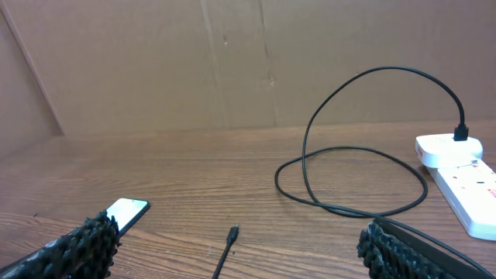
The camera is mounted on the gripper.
Prompt: Along the direction of approach, how far does the white socket strip at pixel (464, 178) lie ahead of the tips? Round it.
Response: I'd say 20 cm.

Prompt: The gripper must shift which way to line up with the white socket strip at pixel (464, 178), left or right?
Response: Right, as far as I can tell.

